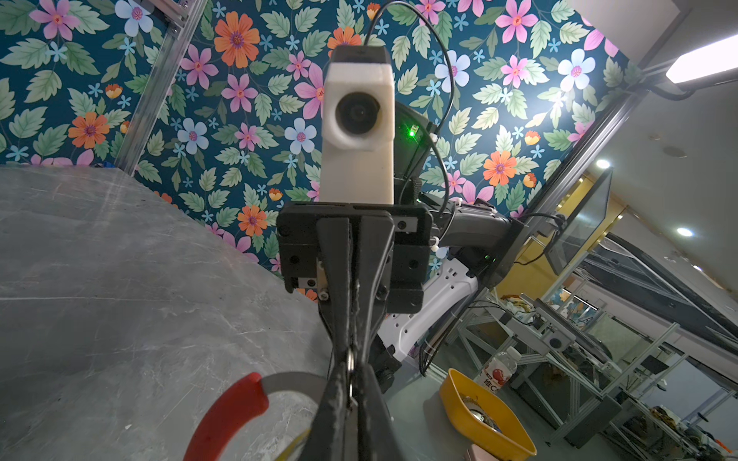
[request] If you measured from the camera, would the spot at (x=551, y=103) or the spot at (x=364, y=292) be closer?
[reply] The spot at (x=551, y=103) and the spot at (x=364, y=292) differ in depth, and the closer of them is the spot at (x=364, y=292).
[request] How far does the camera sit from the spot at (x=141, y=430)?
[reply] In this image, the depth of the spot at (x=141, y=430) is roughly 11.4 inches.
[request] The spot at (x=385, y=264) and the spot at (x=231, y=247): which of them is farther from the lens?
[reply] Comparing how far the spot at (x=385, y=264) and the spot at (x=231, y=247) are from the camera, the farther is the spot at (x=231, y=247).
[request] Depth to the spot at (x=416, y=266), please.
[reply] In camera coordinates, the spot at (x=416, y=266) has a depth of 7.1 inches.
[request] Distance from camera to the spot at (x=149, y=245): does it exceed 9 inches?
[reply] Yes
